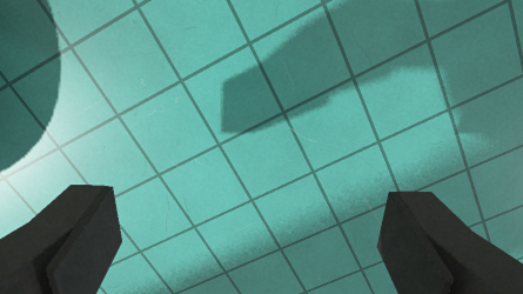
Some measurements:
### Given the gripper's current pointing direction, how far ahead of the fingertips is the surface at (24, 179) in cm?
4.4

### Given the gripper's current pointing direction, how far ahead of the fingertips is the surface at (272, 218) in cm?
4.6

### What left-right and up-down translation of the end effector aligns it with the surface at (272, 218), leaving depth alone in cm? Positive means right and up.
[0.9, -3.2]

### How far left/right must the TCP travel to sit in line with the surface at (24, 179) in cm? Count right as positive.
-9.1

